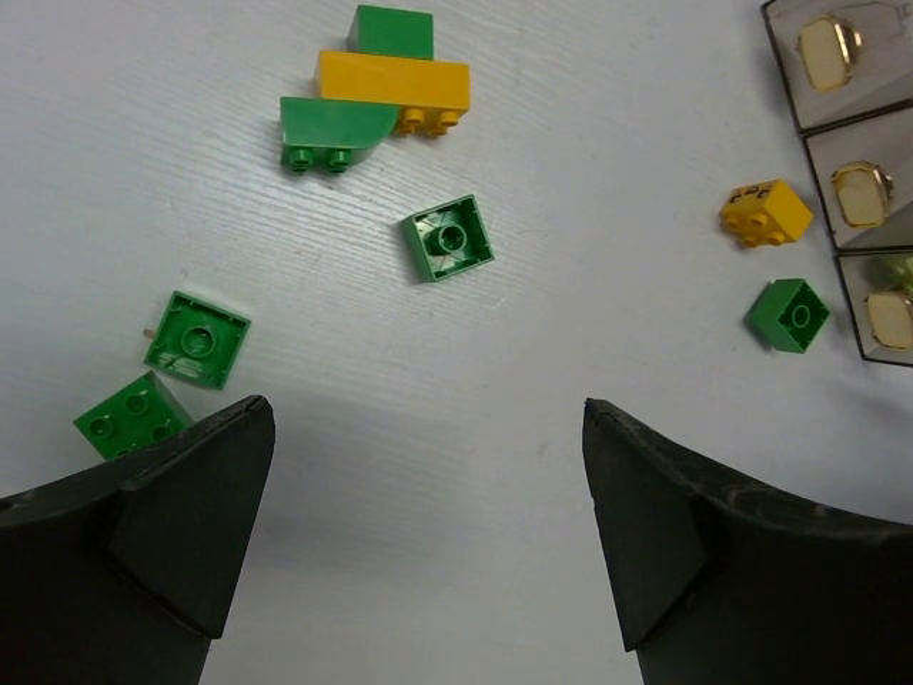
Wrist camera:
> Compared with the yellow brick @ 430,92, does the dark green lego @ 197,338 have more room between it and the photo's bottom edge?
no
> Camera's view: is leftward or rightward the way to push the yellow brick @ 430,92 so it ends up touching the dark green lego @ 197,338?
leftward
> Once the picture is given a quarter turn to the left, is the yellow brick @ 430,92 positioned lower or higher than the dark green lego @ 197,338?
higher
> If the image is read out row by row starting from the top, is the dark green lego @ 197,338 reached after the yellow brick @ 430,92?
yes
